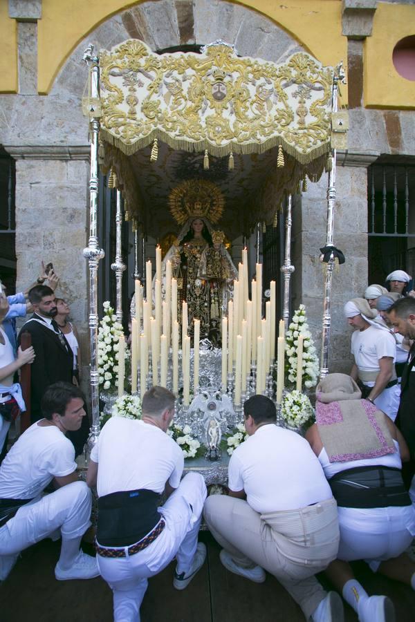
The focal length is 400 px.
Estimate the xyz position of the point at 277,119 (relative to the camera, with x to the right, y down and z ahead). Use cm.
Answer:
(53, -144, 303)

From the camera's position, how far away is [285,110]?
304 centimetres

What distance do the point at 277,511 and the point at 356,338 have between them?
6.85ft

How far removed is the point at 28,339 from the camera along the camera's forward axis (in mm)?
2924

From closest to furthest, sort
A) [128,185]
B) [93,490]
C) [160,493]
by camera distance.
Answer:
[160,493]
[93,490]
[128,185]

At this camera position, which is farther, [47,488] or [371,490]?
[47,488]

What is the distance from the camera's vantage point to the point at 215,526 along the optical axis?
2277mm

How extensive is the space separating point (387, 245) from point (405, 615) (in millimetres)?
6842

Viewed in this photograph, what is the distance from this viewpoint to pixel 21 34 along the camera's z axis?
4.48 metres

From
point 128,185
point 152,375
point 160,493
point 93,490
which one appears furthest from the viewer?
point 128,185

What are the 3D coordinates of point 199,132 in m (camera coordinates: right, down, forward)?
(-0.06, -1.32, 2.97)

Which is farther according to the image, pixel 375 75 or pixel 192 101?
pixel 375 75

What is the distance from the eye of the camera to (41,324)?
130 inches

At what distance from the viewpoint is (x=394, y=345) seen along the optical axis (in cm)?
329

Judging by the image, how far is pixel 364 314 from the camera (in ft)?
11.3

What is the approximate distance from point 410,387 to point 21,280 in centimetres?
388

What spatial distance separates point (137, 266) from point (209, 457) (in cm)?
312

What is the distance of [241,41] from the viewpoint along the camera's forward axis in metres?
4.69

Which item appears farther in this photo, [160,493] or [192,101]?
[192,101]

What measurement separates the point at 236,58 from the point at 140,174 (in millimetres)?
1859

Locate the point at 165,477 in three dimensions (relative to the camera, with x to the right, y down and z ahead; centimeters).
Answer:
(-21, 83, 201)

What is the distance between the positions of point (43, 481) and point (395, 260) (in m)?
6.87

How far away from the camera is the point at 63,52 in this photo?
4.50 meters
